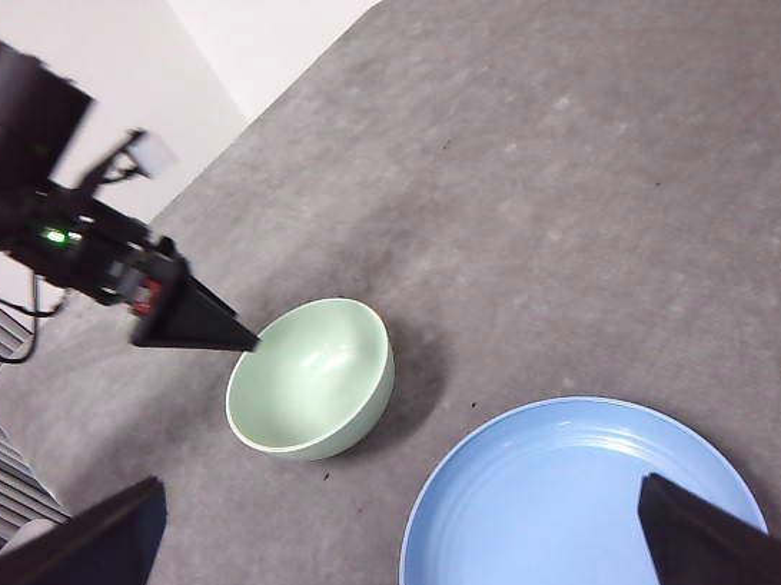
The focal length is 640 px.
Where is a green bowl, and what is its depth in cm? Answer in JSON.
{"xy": [309, 392], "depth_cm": 53.2}
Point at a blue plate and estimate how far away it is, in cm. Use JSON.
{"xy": [528, 582], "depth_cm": 37.4}
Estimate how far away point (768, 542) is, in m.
0.09
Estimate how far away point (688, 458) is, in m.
0.37
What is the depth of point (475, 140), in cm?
65.9
